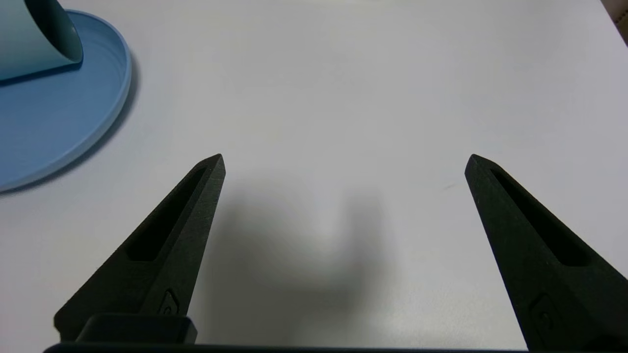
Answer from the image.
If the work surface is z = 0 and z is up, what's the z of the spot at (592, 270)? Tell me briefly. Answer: Measured up from the work surface, the spot at (592, 270) is at 5.9 inches.
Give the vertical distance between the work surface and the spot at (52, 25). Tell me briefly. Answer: Relative to the work surface, the height of the spot at (52, 25) is 1.0 inches.
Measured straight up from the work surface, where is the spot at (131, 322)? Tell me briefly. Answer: Relative to the work surface, the height of the spot at (131, 322) is 6.3 inches.
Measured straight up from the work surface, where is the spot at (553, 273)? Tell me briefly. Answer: Measured up from the work surface, the spot at (553, 273) is at 5.8 inches.
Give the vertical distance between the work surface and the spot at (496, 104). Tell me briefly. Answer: Relative to the work surface, the height of the spot at (496, 104) is 0.0 inches.
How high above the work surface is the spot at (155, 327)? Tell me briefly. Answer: The spot at (155, 327) is 6.3 inches above the work surface.
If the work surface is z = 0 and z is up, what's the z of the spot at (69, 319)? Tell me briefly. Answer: Measured up from the work surface, the spot at (69, 319) is at 6.2 inches.
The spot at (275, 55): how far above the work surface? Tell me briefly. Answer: Measured up from the work surface, the spot at (275, 55) is at 0.0 inches.
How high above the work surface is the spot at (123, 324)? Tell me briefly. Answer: Relative to the work surface, the height of the spot at (123, 324) is 6.3 inches.
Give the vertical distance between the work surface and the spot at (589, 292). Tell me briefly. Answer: Relative to the work surface, the height of the spot at (589, 292) is 6.0 inches.
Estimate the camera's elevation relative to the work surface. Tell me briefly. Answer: The camera is 8.7 inches above the work surface.
